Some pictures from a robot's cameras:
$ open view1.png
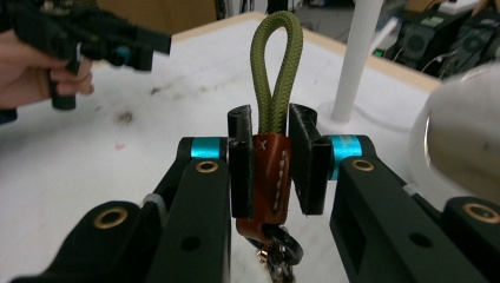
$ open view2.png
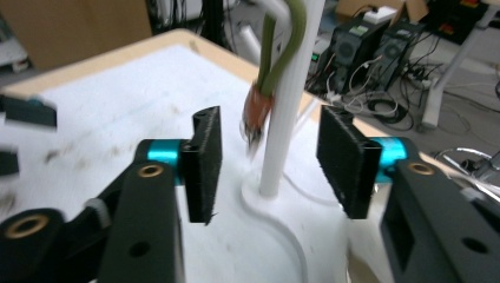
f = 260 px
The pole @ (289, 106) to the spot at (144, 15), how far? 1793 mm.
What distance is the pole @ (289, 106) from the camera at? 180 mm.
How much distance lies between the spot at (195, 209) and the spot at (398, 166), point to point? 64 mm.
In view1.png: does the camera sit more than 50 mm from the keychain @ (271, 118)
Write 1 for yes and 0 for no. 1
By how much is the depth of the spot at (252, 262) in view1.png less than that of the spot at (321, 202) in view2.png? 69 mm.
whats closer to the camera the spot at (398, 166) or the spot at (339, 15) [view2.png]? The spot at (398, 166).
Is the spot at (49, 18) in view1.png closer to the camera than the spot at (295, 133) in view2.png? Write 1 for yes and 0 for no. 1
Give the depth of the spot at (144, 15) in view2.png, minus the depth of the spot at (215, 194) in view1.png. 1571 mm.
